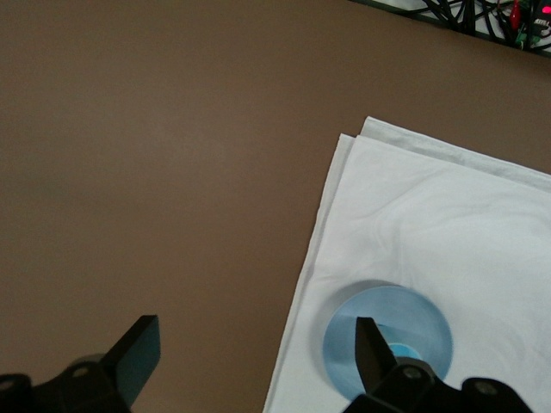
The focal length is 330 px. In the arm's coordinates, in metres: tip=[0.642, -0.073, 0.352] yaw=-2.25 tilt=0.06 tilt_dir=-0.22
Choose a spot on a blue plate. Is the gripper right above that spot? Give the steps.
Blue plate: pixel (387, 315)
Going straight down, the gripper lands at: (277, 241)
Offset right in the picture ~ 0.169 m
Offset up in the picture ~ -0.117 m
Picture right, in the arm's axes = (cos(yaw), sin(yaw)) = (cos(-2.25), sin(-2.25)) = (-0.628, -0.778)
Picture up, in the arm's axes = (-sin(yaw), cos(yaw)) = (0.778, -0.628)
Move = offset right * picture right + offset up * picture up = 0.169 * (-0.628, -0.778) + (-0.117) * (0.778, -0.628) = (-0.197, -0.058) m
Goal = tip + move = (0.642, -0.073) + (-0.197, -0.058) = (0.445, -0.131) m
Length of the move = sqrt((-0.197)**2 + (-0.058)**2) = 0.205 m
Lined up (within 0.02 m)? 0.205 >= 0.02, so no
